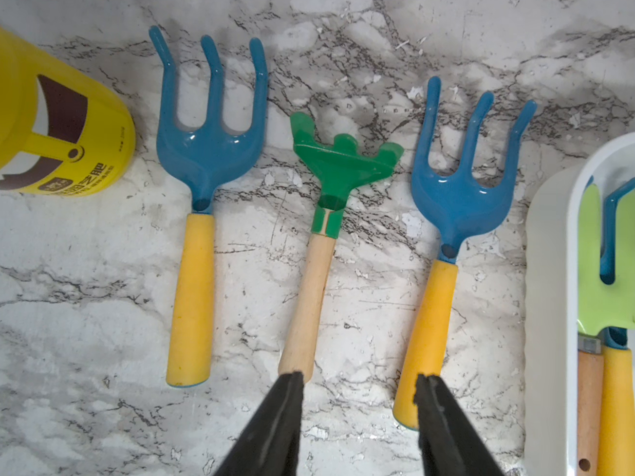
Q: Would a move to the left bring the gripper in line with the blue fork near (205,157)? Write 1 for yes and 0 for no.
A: 1
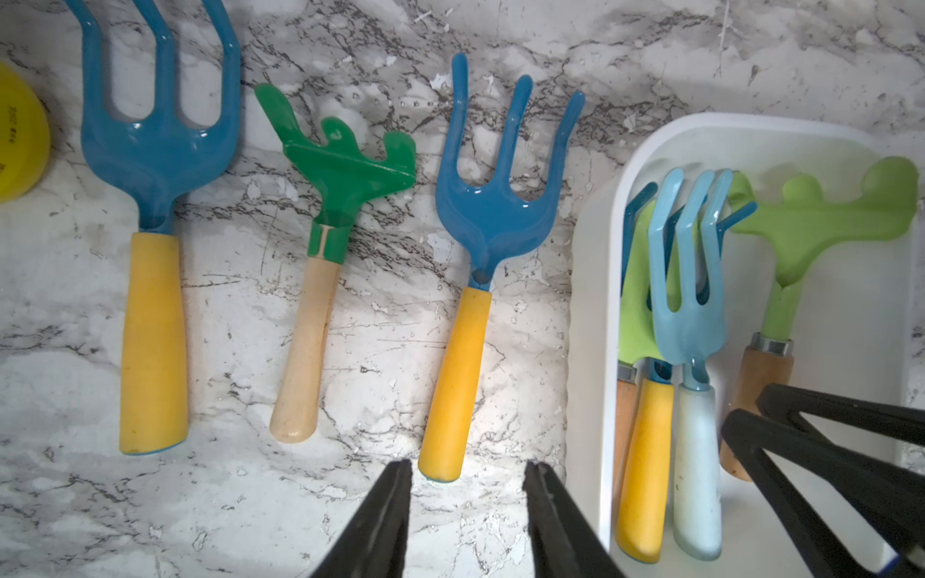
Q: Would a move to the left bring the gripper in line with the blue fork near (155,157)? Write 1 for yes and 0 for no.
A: 1
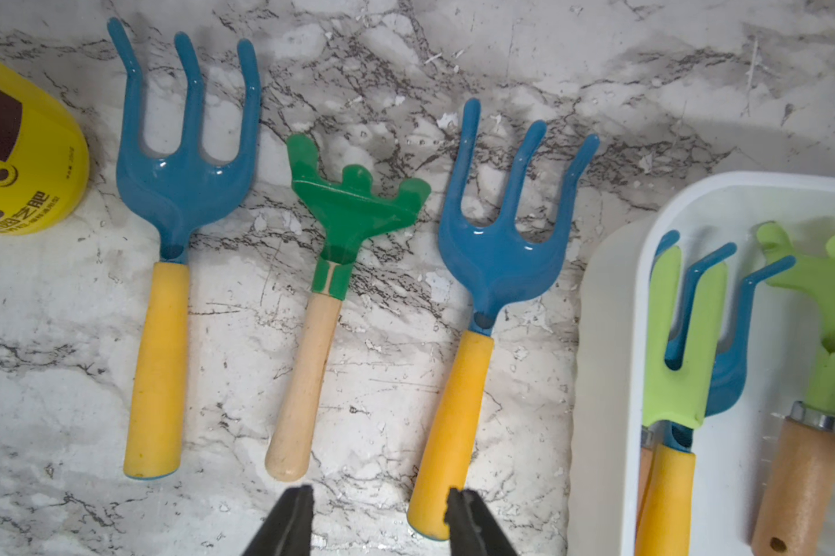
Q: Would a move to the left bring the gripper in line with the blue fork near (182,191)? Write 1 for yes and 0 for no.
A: 1
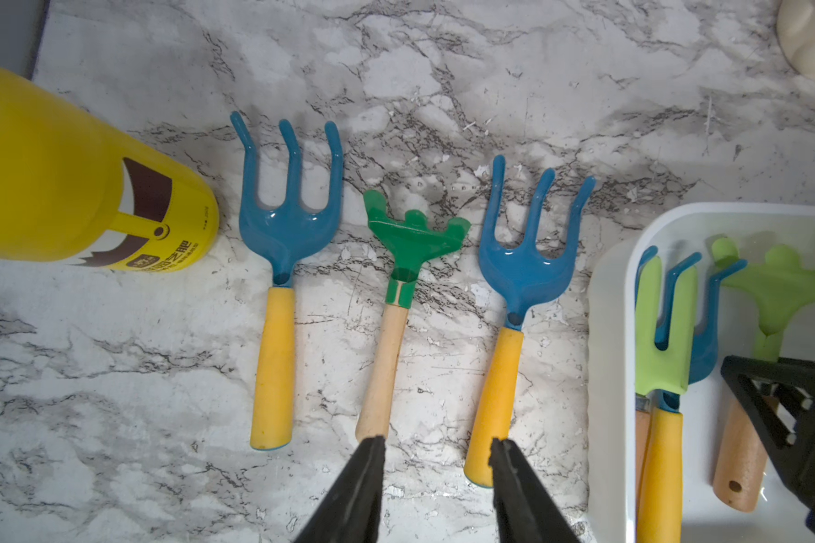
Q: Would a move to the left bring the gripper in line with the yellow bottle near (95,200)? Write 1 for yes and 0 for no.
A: 1
